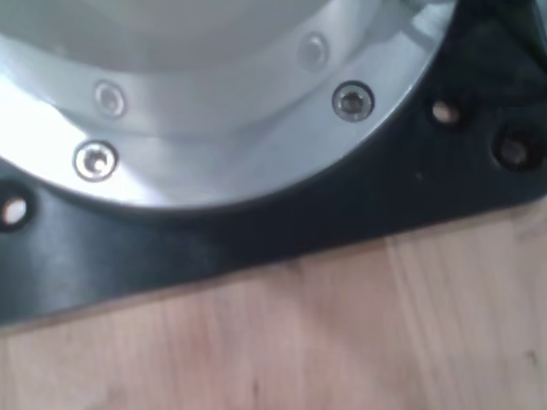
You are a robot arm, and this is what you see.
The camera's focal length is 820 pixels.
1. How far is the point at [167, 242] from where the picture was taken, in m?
0.180 m.
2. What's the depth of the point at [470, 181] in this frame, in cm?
18.1 cm.
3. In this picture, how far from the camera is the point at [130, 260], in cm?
18.0 cm.
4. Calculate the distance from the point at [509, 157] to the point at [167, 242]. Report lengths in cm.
7.8 cm.
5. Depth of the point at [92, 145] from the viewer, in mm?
172 mm.
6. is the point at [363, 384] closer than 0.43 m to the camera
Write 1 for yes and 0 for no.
1
